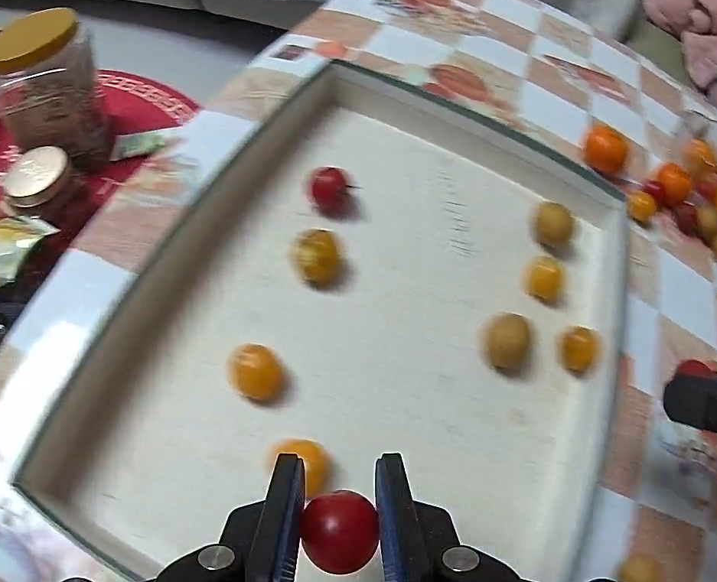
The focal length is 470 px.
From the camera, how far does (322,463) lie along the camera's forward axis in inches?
6.76

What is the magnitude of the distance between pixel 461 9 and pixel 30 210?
483 mm

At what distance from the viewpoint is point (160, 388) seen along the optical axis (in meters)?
0.186

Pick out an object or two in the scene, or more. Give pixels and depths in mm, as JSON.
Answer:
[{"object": "shallow white tray", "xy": [612, 314], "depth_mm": 220}, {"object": "red cherry tomato", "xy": [340, 530], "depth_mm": 99}]

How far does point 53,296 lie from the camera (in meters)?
0.202

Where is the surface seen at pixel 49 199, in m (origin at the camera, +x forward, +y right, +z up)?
(0.389, -0.302, 0.100)

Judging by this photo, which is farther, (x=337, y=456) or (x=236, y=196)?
(x=236, y=196)

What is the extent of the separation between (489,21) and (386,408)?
0.430 meters

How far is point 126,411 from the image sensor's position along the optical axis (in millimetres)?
179

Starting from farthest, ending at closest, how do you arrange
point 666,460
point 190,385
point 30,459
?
point 666,460
point 190,385
point 30,459

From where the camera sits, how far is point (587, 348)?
215 millimetres

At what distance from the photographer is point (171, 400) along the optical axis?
18.4 centimetres

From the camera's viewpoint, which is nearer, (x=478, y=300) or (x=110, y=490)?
(x=110, y=490)

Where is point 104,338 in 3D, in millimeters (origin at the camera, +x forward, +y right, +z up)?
(166, -100, -17)

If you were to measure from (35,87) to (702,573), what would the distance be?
65.9cm

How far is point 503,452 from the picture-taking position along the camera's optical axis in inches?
7.77

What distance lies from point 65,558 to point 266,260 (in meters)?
0.165

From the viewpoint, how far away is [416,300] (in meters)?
0.229
